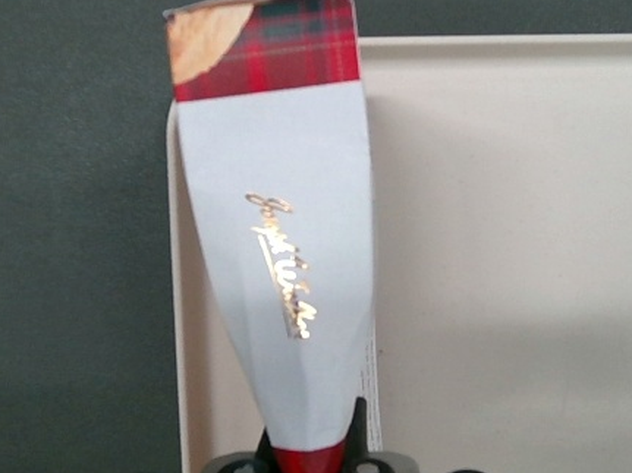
[request] The point at (528, 211) is it farther from camera than the point at (208, 242)? Write 1 for yes and 0 for no.
[reply] 1
[request] In terms of distance to the camera, which is greater: the point at (286, 434) or the point at (144, 412)?
[reply] The point at (144, 412)
[request] Estimate how far from the lens the point at (423, 204) is.
[reply] 0.222 meters
[request] what is distance of the point at (35, 189) to the camera
[reply] 0.223 meters
[request] Looking at this photo, what's the depth of the point at (181, 440)?
[reply] 0.216 meters
